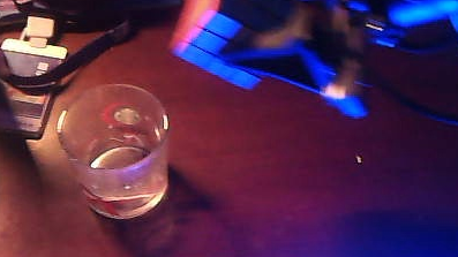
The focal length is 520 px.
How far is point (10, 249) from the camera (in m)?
0.424
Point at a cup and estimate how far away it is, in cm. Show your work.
Pixel: (112, 131)
Endpoints: (94, 88), (150, 208)
Size in pixels = √((150 − 94)² + (208 − 88)²) = 132 px
Actual size ≈ 11.3 cm
Depth = focal length × actual size / size in pixels = 520 × 11.3 / 132 = 44.5 cm
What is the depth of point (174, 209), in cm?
45.6
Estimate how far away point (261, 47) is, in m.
0.316
